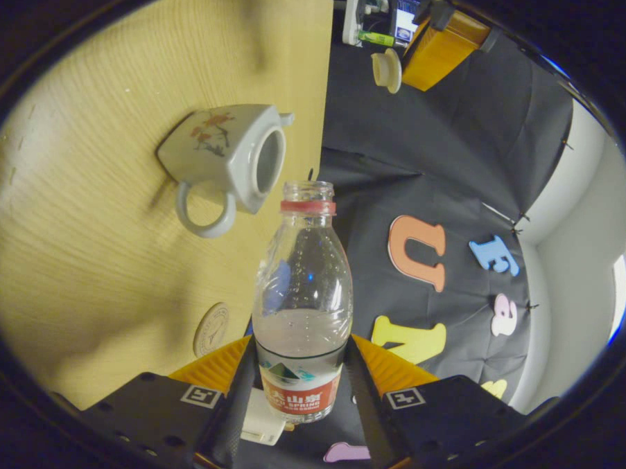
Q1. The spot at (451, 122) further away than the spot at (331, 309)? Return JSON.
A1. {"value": true}

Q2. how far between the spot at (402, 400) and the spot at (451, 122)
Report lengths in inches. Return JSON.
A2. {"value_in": 43.7}

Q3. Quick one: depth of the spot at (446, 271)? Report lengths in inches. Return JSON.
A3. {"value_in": 27.2}

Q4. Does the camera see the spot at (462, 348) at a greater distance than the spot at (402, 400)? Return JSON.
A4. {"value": true}

